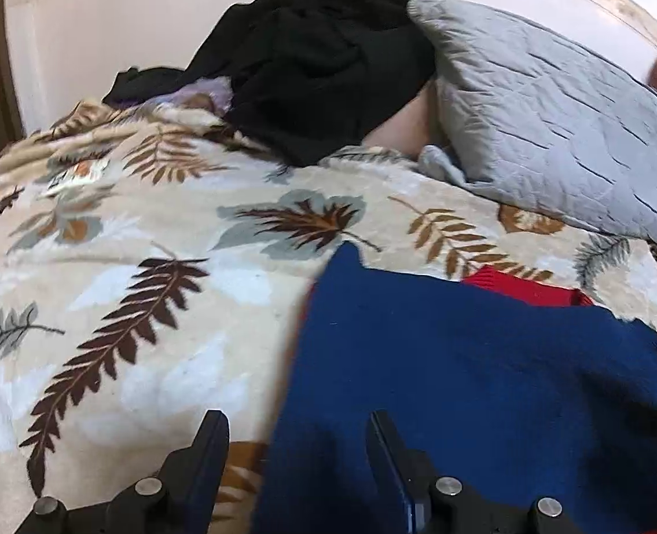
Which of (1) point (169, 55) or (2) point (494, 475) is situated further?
(1) point (169, 55)

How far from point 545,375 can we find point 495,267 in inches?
6.11

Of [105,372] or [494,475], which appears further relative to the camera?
[105,372]

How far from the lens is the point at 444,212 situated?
39.7 cm

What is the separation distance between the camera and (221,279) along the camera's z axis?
0.261m

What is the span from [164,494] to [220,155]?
47.5cm

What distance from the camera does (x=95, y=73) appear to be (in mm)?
754

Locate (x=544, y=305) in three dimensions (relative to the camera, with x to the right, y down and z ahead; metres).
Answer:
(0.190, 0.025, 0.269)

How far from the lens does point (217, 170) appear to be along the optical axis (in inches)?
16.91

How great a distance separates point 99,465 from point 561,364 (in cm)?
29.7

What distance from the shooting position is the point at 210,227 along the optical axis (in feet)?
1.038

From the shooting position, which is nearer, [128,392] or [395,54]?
[128,392]

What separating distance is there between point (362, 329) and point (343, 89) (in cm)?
39.9

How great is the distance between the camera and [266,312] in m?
0.240

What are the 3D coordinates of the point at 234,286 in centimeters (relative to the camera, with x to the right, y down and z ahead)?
(-6.9, 1.4, 25.6)

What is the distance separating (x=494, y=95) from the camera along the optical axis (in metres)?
0.396

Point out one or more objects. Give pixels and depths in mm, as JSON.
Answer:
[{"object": "blue sweater", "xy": [469, 381], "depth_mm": 186}, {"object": "leaf-print blanket", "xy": [94, 306], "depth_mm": 224}, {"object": "grey pillow", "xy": [555, 132], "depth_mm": 396}]

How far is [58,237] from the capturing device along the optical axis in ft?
0.947
